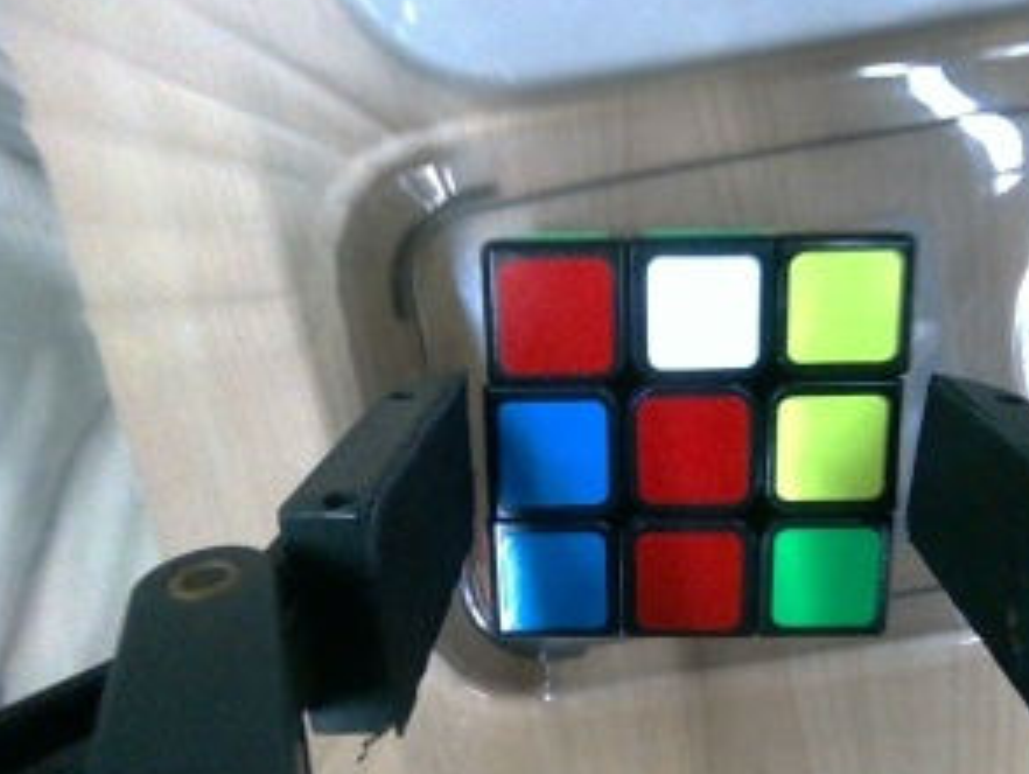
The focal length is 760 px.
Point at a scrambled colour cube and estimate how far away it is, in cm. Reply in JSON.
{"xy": [691, 439], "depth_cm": 8.6}
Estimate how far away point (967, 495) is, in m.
0.09
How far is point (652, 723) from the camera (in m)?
0.18
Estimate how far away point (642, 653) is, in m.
0.17
